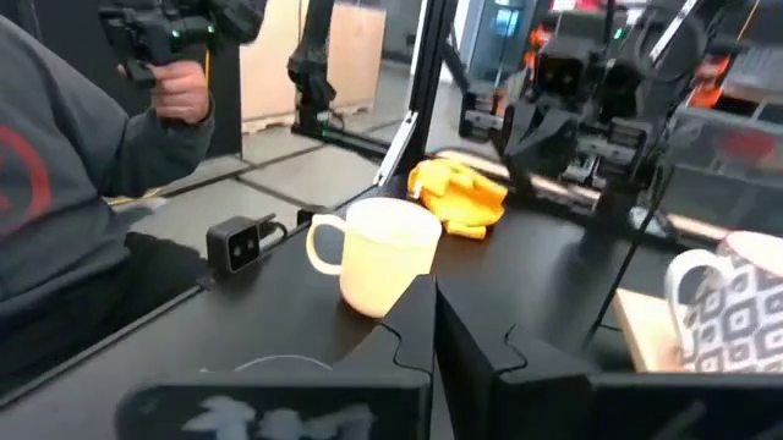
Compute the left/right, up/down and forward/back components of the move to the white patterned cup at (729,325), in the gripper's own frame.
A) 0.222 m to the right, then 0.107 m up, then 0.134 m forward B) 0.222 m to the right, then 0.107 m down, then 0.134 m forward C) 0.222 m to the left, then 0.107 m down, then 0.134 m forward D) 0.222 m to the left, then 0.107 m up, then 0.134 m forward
B) 0.222 m to the right, then 0.107 m down, then 0.134 m forward
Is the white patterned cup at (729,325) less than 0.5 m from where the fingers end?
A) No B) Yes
B) Yes
